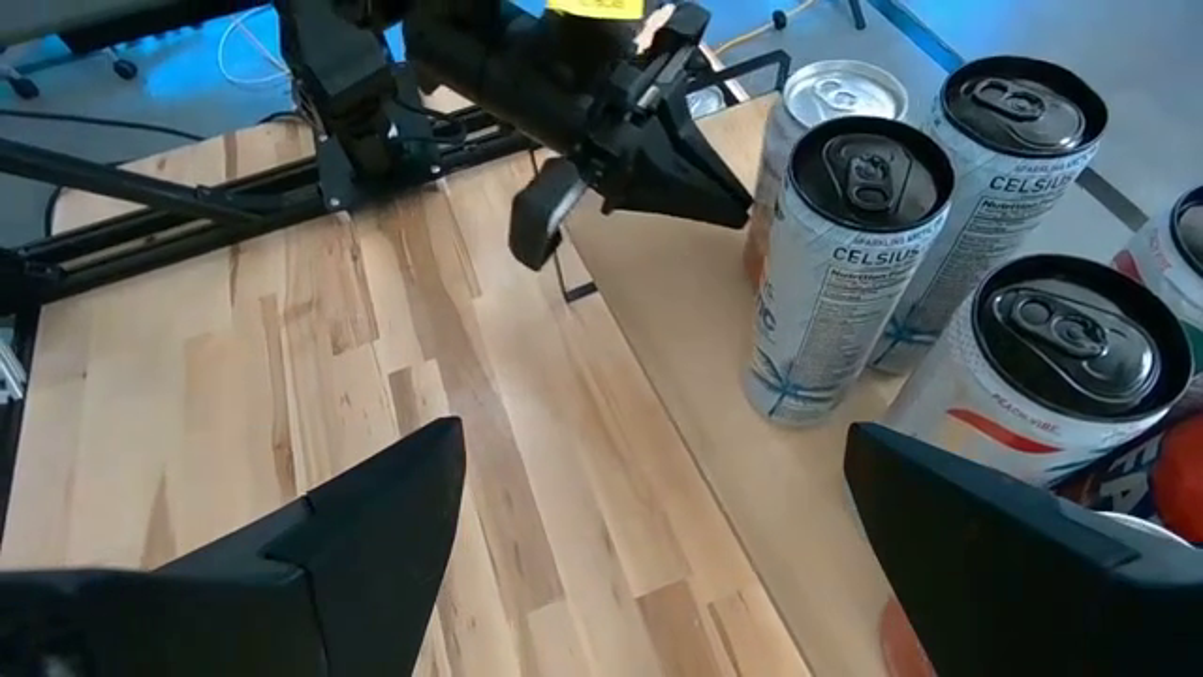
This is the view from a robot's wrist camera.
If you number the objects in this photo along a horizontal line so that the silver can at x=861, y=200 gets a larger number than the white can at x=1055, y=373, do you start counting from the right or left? Right
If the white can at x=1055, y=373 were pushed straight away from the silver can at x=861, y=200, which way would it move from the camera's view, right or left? Right
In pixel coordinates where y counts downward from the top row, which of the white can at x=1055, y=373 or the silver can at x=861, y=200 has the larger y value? The white can
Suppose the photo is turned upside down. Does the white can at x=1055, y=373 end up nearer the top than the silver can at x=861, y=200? Yes
